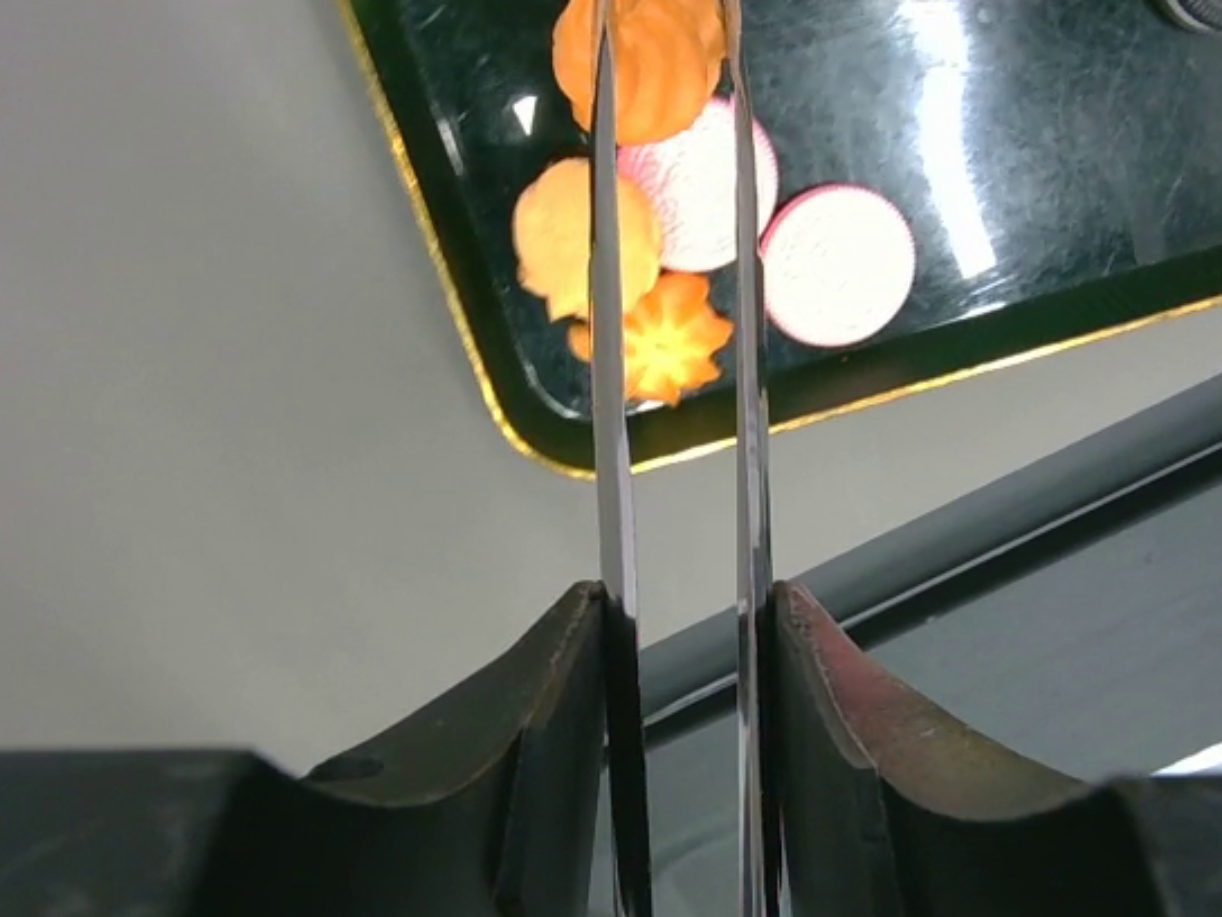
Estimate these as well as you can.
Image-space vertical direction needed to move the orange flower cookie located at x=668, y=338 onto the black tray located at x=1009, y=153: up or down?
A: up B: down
A

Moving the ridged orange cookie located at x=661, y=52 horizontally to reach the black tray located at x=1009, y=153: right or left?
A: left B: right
B

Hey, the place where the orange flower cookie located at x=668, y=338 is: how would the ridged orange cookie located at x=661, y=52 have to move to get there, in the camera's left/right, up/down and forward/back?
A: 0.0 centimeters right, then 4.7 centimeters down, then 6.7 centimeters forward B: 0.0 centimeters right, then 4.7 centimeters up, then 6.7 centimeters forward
A

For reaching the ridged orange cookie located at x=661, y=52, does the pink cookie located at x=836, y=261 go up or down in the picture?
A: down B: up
B

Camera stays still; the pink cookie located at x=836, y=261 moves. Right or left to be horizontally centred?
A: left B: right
A

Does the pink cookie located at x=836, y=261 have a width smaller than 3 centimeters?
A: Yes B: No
B

